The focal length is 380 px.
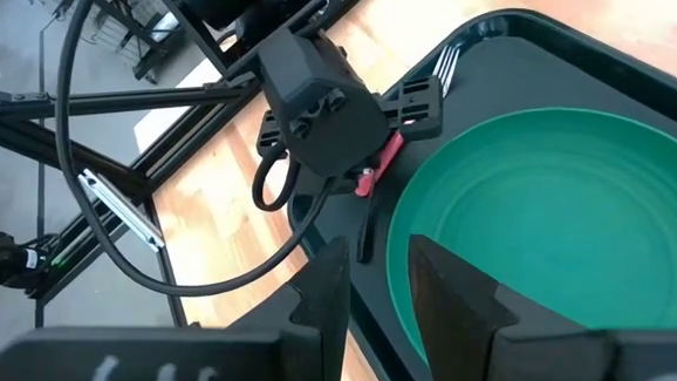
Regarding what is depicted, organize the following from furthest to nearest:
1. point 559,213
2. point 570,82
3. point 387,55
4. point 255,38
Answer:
point 387,55, point 570,82, point 559,213, point 255,38

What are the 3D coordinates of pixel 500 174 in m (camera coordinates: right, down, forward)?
(0.152, -0.016, 0.353)

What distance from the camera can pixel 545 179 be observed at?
33.5 centimetres

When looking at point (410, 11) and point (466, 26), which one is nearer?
point (466, 26)

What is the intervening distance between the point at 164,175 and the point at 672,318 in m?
0.623

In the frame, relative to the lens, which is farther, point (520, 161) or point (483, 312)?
point (520, 161)

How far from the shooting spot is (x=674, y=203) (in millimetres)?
283

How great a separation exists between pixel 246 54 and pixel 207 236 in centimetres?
34.4

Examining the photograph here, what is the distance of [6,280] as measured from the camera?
1.946 ft

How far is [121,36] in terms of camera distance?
7.336 feet

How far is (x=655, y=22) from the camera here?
0.345 metres

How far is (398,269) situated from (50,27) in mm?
4793

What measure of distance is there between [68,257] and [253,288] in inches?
15.52

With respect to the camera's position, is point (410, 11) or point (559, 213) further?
point (410, 11)

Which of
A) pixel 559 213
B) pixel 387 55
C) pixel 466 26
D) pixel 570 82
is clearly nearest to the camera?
pixel 559 213

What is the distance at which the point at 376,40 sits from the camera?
504 mm

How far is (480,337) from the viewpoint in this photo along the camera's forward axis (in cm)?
6.2

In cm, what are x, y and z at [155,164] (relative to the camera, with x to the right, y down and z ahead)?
(-29.7, -4.2, 61.3)

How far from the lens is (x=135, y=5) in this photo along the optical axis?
89.62 inches

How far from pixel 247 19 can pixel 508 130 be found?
0.249 m

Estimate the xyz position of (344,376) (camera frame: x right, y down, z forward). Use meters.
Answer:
(0.006, 0.175, 0.358)

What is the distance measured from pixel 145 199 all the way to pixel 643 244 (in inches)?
24.81

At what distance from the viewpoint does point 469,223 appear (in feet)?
1.157
